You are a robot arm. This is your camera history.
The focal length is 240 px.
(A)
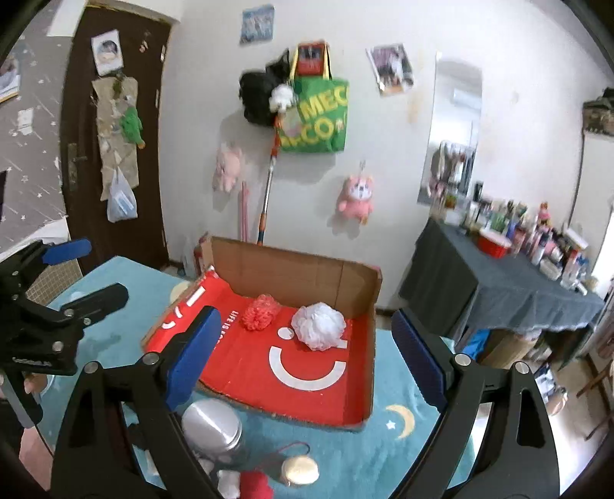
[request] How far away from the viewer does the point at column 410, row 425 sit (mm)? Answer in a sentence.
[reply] The distance from the camera to the point at column 410, row 425 is 262 millimeters.
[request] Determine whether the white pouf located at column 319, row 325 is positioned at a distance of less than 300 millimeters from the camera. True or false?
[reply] False
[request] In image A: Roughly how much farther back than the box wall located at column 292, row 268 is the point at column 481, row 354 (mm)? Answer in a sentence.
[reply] With the box wall located at column 292, row 268 set to zero depth, the point at column 481, row 354 sits at 526 millimeters.
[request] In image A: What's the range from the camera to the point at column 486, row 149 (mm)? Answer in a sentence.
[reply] In camera coordinates, the point at column 486, row 149 has a depth of 948 millimeters.
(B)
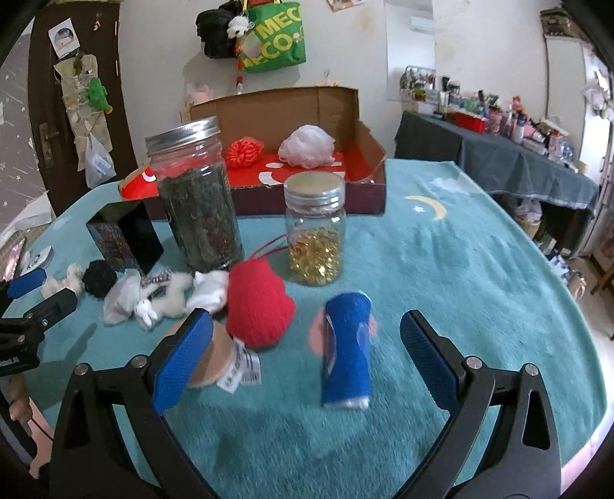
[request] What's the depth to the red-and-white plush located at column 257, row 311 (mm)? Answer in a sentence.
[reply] From the lens, the red-and-white plush located at column 257, row 311 is about 136 millimeters away.
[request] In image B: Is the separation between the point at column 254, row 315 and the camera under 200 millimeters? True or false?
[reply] True
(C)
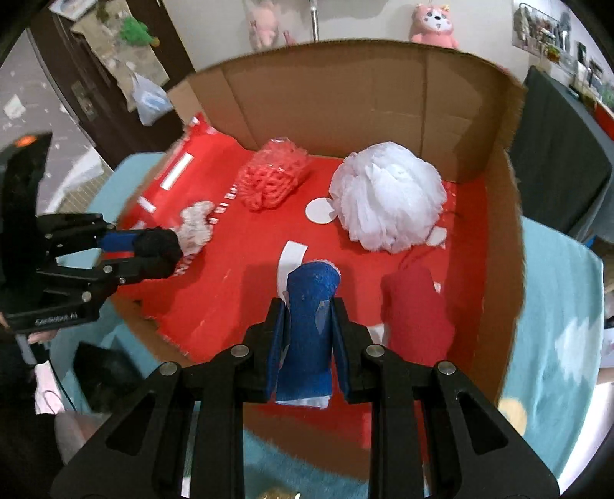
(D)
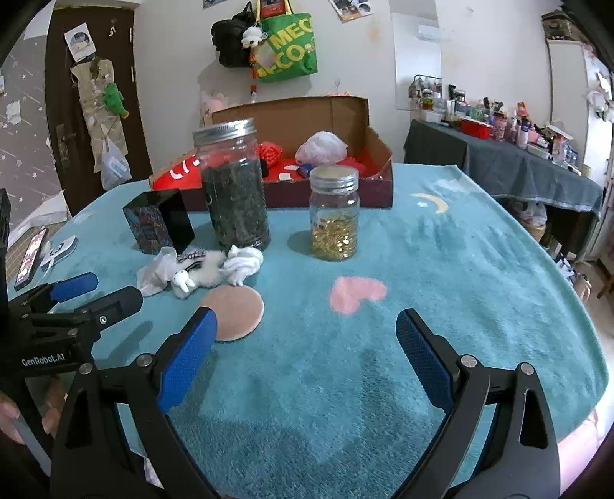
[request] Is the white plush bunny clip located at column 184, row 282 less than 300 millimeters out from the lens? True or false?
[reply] True
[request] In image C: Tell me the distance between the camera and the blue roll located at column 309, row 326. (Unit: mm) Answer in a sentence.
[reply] The camera is separated from the blue roll located at column 309, row 326 by 103 millimeters.
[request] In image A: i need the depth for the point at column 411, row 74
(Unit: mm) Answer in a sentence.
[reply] The distance between the lens and the point at column 411, row 74 is 897 millimeters.
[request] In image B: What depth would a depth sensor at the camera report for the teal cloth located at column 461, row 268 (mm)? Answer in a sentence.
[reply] The range from the camera to the teal cloth located at column 461, row 268 is 182 millimeters.
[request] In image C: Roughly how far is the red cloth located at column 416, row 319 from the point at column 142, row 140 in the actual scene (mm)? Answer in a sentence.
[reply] The red cloth located at column 416, row 319 and the point at column 142, row 140 sit about 1505 millimeters from each other.
